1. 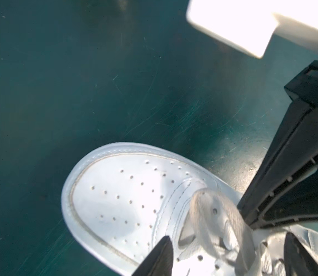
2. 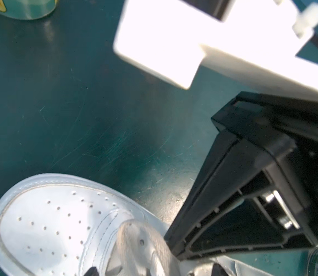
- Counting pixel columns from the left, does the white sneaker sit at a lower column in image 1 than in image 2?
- no
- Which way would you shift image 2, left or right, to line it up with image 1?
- right
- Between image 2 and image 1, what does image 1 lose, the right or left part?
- right
